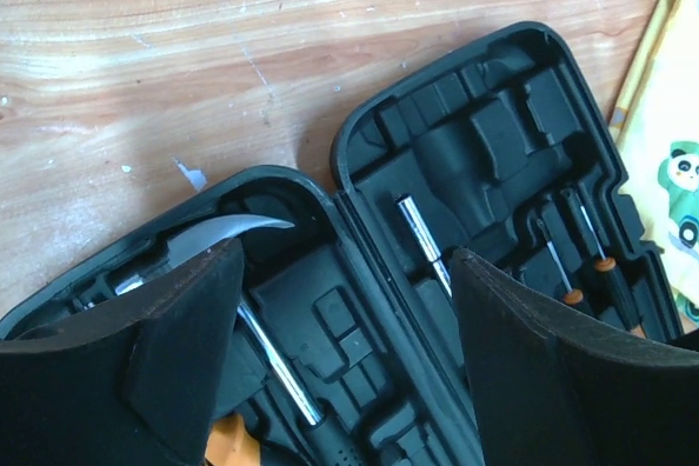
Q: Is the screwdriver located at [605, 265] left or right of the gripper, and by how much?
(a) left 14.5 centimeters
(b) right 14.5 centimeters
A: (b) right 14.5 centimeters
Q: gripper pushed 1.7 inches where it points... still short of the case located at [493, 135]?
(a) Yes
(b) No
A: (a) Yes
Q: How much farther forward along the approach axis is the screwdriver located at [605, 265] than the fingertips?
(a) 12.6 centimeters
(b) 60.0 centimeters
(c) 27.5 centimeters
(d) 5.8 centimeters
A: (d) 5.8 centimeters
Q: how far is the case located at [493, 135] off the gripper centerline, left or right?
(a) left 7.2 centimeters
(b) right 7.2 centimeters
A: (b) right 7.2 centimeters
